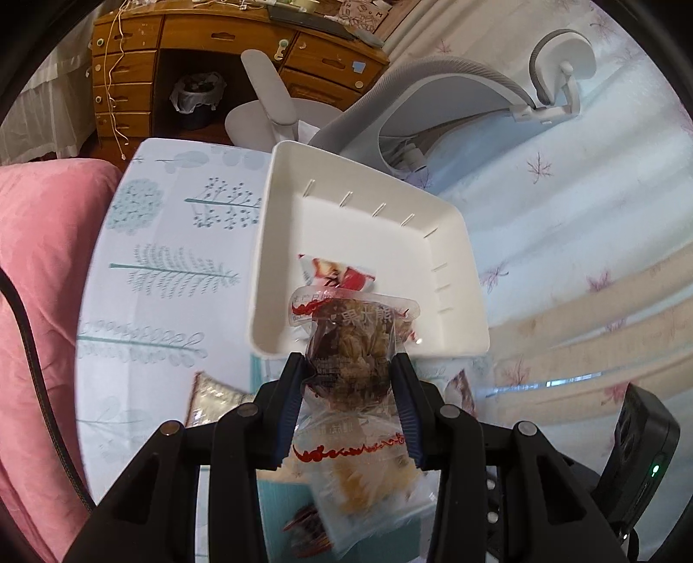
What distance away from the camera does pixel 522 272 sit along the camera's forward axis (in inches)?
17.10

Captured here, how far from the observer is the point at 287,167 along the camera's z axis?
1.042 ft

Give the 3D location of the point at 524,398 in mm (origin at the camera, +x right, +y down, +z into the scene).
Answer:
(342, 200, 394)

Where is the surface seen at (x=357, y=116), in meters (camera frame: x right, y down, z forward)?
(0.022, -0.300, 0.379)

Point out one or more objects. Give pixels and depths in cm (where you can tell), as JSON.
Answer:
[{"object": "teal mat", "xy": [282, 497], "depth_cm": 22.8}, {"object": "tree-print tablecloth", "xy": [173, 269], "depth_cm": 25.6}, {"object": "white bin", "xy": [433, 208], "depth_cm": 40.9}, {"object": "wooden desk", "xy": [216, 39]}, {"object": "grey chair", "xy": [433, 100], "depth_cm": 35.7}]

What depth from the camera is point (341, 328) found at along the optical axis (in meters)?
0.112

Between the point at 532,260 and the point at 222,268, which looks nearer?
the point at 222,268

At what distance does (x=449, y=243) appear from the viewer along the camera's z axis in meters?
0.428

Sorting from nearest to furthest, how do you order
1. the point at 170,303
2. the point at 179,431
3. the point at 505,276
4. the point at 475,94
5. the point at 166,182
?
the point at 179,431 < the point at 170,303 < the point at 166,182 < the point at 475,94 < the point at 505,276

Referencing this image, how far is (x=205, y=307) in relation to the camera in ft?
0.863

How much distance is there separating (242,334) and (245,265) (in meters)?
0.082

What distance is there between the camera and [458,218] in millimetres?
410

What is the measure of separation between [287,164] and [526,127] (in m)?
0.489

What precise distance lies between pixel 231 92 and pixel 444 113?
117.0 centimetres

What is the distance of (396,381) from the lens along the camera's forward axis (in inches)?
4.11

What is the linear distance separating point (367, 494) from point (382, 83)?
50.8 cm

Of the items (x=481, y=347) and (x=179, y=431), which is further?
(x=481, y=347)

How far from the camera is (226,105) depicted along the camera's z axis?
3.456 feet
